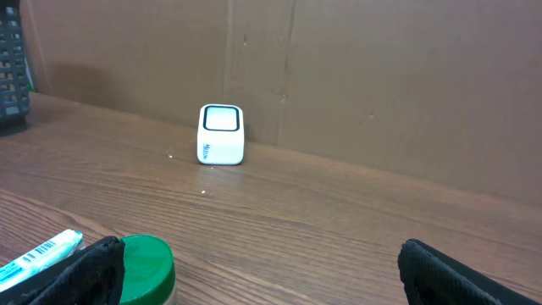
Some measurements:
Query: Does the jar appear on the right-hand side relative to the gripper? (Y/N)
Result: N
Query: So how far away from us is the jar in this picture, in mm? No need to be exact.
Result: 185 millimeters
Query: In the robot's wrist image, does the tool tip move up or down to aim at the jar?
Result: Down
